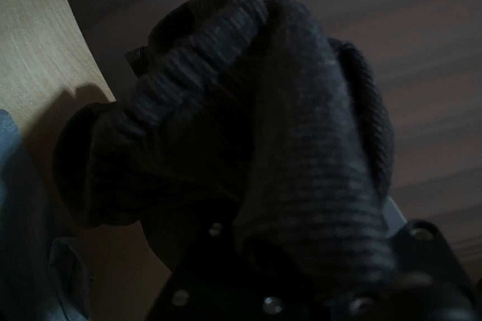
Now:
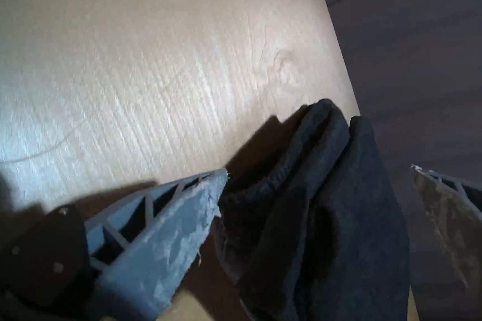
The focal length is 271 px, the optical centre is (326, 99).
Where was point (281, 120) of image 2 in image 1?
out of view
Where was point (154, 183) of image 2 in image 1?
out of view
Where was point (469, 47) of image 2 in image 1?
out of view
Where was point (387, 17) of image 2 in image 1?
out of view
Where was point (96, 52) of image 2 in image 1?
out of view
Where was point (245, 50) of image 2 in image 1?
out of view
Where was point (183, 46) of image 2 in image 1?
out of view
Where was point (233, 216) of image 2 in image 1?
out of view
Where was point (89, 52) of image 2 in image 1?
out of view
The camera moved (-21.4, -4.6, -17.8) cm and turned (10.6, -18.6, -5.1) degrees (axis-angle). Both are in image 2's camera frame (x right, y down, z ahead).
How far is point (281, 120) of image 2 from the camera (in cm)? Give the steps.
Same point in image 1: out of view, so can't triangulate
Depth by eye ≈ 27.9 cm
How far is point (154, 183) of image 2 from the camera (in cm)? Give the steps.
Same point in image 1: out of view, so can't triangulate
Depth by eye ≈ 15.3 cm
